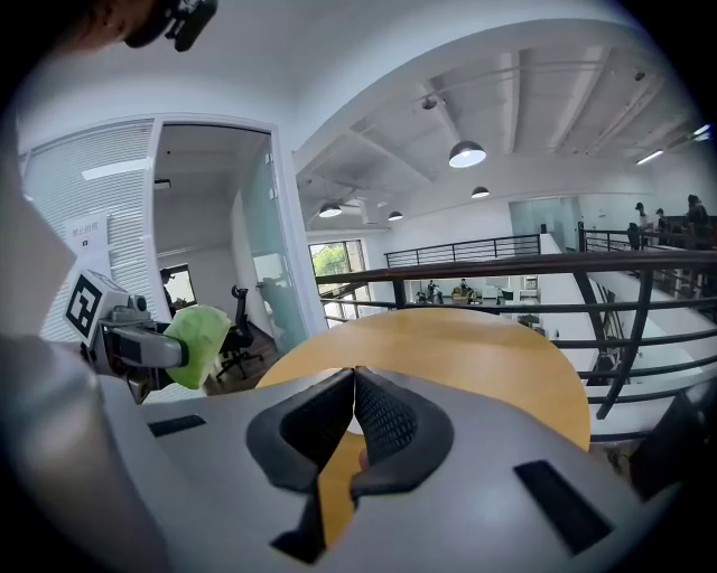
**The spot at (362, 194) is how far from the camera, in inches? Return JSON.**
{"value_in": 186.8}

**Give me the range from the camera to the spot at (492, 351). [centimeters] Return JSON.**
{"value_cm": 42.8}

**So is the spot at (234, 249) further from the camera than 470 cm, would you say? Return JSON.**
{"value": false}

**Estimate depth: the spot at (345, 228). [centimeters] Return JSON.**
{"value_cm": 497.6}

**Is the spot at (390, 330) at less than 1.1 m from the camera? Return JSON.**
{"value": true}

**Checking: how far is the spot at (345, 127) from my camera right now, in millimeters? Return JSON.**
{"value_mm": 1029}

